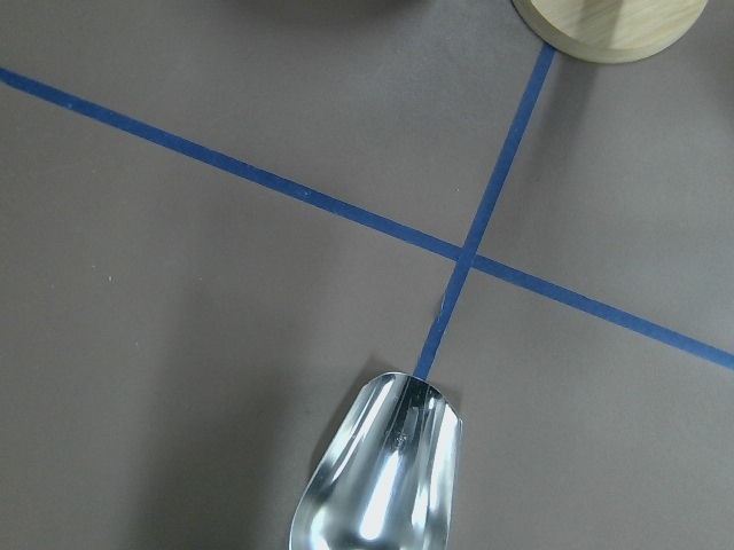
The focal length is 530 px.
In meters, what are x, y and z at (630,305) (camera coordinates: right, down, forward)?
(0.182, 0.022, 0.369)

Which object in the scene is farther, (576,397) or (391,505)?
(576,397)

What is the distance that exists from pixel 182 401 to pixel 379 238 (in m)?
0.172

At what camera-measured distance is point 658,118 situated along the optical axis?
371 mm

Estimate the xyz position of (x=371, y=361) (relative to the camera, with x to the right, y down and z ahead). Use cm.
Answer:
(0.2, 6.0, 36.2)

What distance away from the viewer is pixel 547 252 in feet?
1.204

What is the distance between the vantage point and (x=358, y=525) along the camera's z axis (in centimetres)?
33.1

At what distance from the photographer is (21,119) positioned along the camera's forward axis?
355 mm

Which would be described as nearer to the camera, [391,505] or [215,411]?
[391,505]

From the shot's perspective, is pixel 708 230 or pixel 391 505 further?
pixel 708 230

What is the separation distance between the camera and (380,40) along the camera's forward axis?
1.194 ft

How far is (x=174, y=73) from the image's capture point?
35.9 centimetres

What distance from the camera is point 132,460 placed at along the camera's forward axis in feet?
1.167

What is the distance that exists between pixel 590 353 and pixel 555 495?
0.332ft

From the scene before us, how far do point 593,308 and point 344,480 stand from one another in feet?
0.670

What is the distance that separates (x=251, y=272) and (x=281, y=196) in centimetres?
5.5

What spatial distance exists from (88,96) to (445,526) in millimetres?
369

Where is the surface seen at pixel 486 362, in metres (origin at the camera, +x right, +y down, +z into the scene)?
(0.081, 0.062, 0.365)

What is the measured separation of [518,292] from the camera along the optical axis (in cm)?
36.6

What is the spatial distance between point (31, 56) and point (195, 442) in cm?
28.3

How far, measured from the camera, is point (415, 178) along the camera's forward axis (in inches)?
14.33
